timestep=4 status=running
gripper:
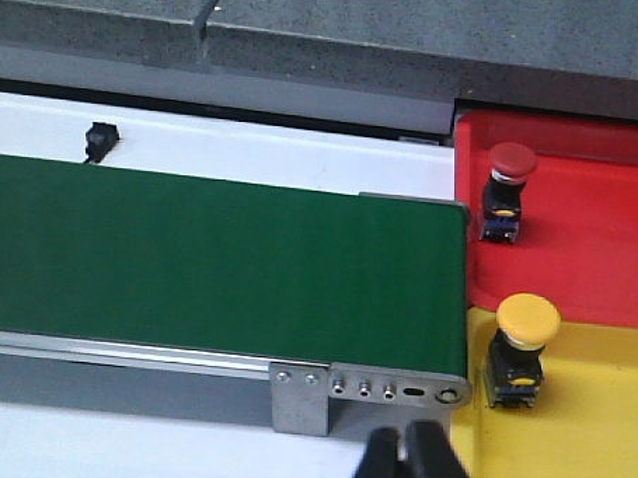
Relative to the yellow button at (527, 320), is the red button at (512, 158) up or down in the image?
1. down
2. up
2. up
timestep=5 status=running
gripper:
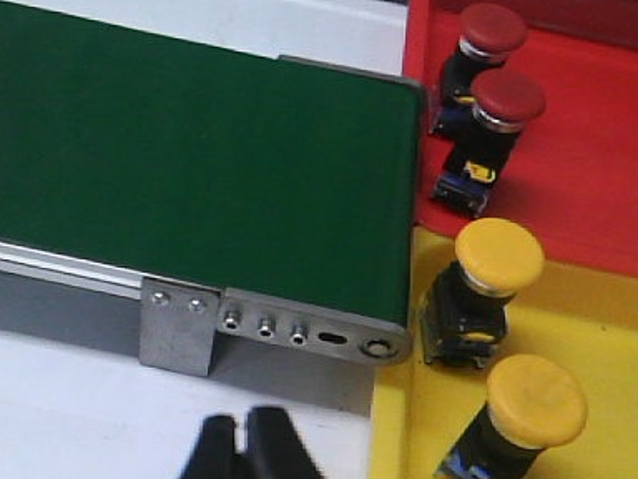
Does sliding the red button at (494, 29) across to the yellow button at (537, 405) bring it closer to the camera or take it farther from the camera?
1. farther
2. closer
2. closer
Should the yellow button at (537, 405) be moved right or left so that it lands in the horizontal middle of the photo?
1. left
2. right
1. left
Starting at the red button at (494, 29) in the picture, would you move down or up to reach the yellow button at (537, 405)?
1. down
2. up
1. down
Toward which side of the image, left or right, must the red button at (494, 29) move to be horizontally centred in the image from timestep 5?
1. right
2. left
2. left
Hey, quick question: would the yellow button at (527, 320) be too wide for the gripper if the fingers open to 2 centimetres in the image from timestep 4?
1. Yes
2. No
1. Yes
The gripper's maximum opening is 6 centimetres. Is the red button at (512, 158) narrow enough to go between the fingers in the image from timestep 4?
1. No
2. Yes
2. Yes
